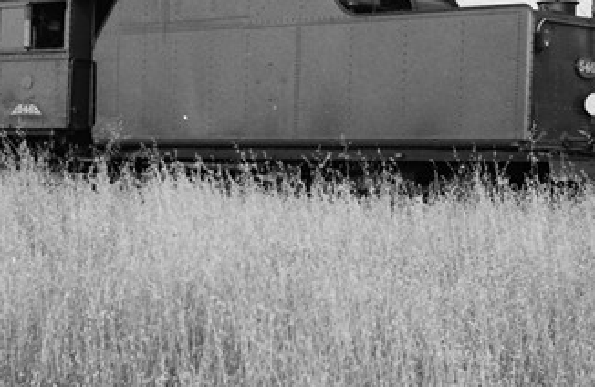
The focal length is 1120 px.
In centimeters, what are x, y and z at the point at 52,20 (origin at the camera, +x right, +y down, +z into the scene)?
(-280, -197, 1275)

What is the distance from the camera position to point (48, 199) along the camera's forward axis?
9.32m

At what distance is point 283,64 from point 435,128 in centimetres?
169

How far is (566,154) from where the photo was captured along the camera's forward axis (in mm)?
10829

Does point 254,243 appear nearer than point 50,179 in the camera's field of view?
Yes

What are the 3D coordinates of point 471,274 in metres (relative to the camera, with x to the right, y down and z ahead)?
(0.98, 0.47, 6.50)

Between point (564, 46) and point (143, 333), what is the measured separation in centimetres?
698

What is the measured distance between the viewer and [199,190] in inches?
373

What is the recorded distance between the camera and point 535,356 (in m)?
5.06

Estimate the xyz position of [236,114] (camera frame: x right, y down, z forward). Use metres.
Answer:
(-0.63, -0.81, 11.62)

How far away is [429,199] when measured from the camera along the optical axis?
1032 centimetres

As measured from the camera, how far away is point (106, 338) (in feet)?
17.5

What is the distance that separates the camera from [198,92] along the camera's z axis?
1181cm

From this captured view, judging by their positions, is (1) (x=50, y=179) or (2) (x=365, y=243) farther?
(1) (x=50, y=179)

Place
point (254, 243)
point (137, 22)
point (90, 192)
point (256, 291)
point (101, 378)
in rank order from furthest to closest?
point (137, 22), point (90, 192), point (254, 243), point (256, 291), point (101, 378)

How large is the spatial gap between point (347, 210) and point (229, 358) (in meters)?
4.18

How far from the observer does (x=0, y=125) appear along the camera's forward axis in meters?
12.9

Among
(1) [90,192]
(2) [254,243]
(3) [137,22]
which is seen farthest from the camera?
(3) [137,22]

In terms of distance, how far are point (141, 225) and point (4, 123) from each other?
5.68m

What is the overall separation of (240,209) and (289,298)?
3.02 m

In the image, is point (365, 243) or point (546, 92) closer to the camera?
point (365, 243)

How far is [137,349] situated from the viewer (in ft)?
16.3

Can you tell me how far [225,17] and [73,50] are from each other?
6.44ft
